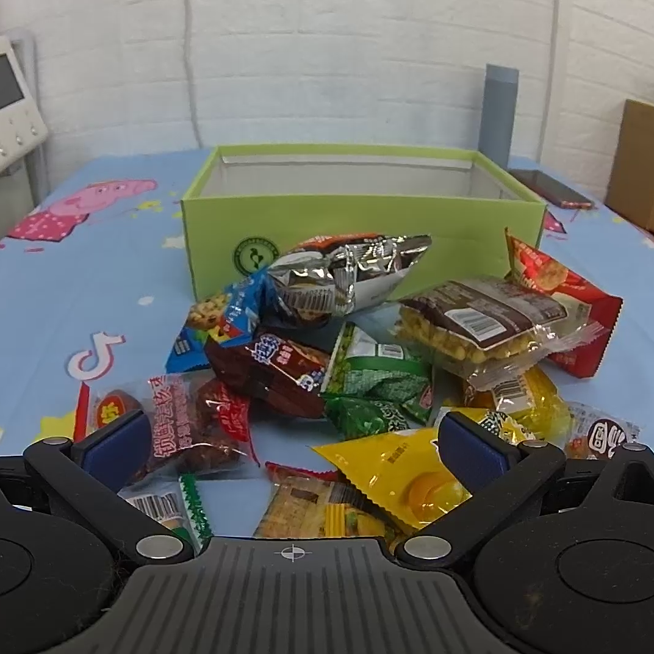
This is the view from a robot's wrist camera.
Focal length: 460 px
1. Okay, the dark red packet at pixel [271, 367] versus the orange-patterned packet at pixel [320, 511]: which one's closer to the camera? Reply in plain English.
Of the dark red packet at pixel [271, 367] and the orange-patterned packet at pixel [320, 511], the camera is closer to the orange-patterned packet.
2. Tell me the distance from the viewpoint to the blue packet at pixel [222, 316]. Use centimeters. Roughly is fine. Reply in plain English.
The blue packet at pixel [222, 316] has a depth from the camera of 28 centimeters.
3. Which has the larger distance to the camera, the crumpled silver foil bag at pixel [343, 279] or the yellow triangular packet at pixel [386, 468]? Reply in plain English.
As for the crumpled silver foil bag at pixel [343, 279] and the yellow triangular packet at pixel [386, 468], the farther away is the crumpled silver foil bag.
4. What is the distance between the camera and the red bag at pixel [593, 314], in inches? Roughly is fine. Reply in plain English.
The red bag at pixel [593, 314] is at a depth of 9 inches.
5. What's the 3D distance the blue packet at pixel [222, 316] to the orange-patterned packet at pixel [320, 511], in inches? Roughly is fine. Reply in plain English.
The orange-patterned packet at pixel [320, 511] lies at a distance from the blue packet at pixel [222, 316] of about 5 inches.
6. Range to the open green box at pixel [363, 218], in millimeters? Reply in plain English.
The open green box at pixel [363, 218] appears at a camera distance of 325 millimeters.
